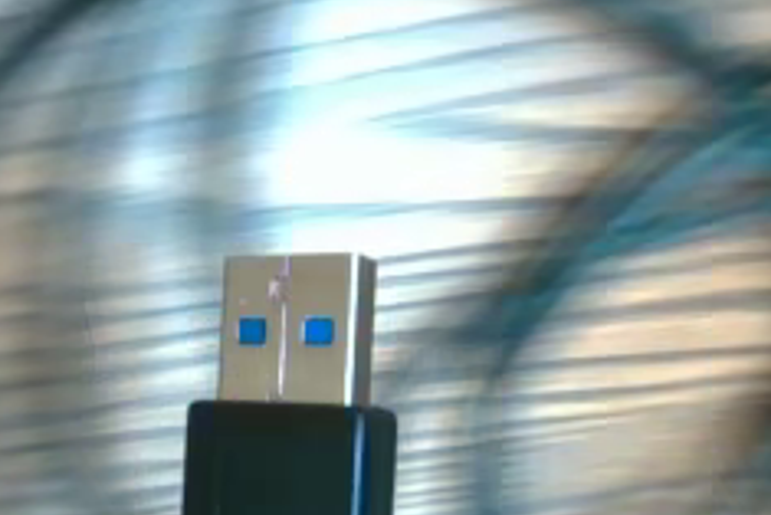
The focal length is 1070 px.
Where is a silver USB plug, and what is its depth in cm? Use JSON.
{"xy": [296, 303], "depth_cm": 9.6}
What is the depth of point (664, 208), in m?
0.195
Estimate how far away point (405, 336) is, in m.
0.190
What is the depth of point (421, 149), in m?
0.183
